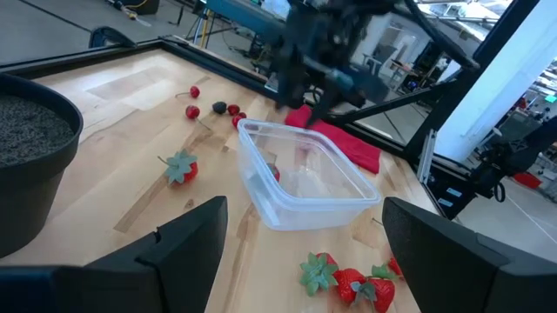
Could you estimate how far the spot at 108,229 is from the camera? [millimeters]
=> Close to 254 millimeters.
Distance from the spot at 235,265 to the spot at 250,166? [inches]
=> The distance is about 5.1 inches.
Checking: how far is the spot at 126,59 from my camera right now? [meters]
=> Approximately 0.574 meters.
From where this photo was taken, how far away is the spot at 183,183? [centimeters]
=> About 34.3 centimeters.
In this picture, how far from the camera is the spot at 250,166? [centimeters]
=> Somewhere near 36.4 centimeters.
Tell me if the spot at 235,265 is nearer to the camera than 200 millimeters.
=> Nope
